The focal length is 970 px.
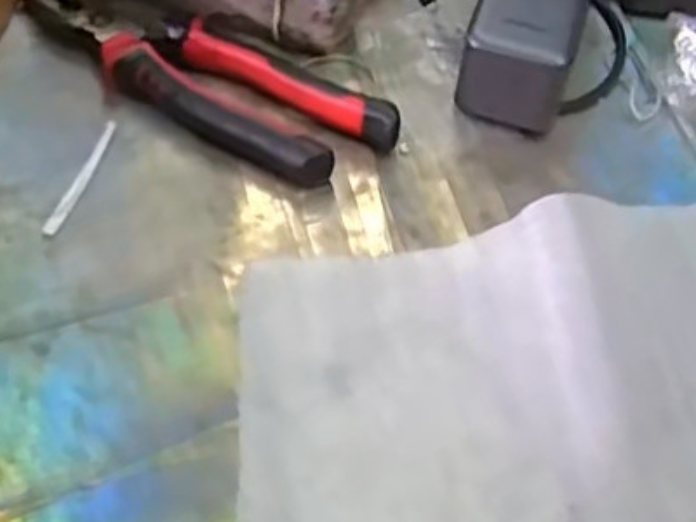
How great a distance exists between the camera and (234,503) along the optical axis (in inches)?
14.82

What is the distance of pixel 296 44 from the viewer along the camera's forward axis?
0.517 meters

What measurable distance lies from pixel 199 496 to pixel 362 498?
0.063m

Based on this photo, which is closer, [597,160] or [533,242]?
[533,242]

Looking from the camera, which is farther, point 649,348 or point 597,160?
point 597,160

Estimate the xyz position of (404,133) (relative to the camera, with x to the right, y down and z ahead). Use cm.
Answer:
(2.9, -6.5, 49.0)

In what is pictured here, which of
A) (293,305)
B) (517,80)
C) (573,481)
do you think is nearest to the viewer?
(573,481)

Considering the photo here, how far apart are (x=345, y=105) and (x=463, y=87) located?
2.50 inches

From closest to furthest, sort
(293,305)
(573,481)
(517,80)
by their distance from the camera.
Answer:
(573,481) → (293,305) → (517,80)

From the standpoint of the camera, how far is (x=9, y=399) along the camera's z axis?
1.306 feet

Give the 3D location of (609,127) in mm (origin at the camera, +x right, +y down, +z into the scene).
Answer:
(138, -70, 504)

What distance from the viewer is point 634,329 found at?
0.408 metres

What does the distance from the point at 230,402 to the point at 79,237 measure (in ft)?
0.370

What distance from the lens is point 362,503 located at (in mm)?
377

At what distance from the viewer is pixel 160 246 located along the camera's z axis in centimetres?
45.2

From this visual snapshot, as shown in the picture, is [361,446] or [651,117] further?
[651,117]

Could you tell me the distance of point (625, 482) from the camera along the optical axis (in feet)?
1.250

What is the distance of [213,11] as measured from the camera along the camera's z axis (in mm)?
524

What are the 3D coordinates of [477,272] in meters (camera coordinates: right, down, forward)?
(0.057, 0.005, 0.426)

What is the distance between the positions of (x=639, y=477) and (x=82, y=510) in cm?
21.6

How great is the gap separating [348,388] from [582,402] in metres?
0.095

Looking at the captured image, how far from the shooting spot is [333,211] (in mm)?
459

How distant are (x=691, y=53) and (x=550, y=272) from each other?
0.551 ft
